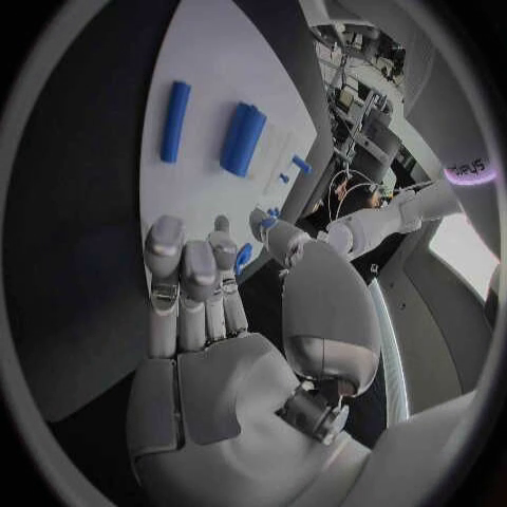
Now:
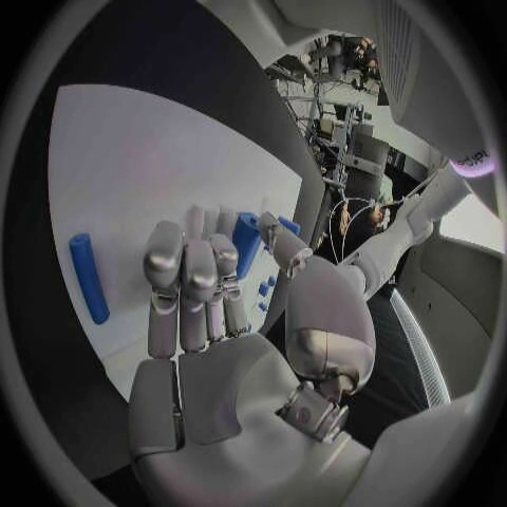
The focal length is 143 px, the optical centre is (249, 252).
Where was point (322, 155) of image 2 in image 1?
[336, 124]
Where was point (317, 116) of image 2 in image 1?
[339, 86]
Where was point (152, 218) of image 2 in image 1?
[220, 101]
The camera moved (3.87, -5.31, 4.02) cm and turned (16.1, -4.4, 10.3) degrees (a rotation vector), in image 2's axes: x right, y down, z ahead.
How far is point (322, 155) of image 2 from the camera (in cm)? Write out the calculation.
In image 1: (336, 124)
Lens distortion: too large to triangulate
Estimated depth ~ 123.3 cm
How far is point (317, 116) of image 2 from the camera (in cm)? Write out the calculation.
In image 1: (339, 86)
Lens distortion: too large to triangulate
Estimated depth ~ 104.8 cm
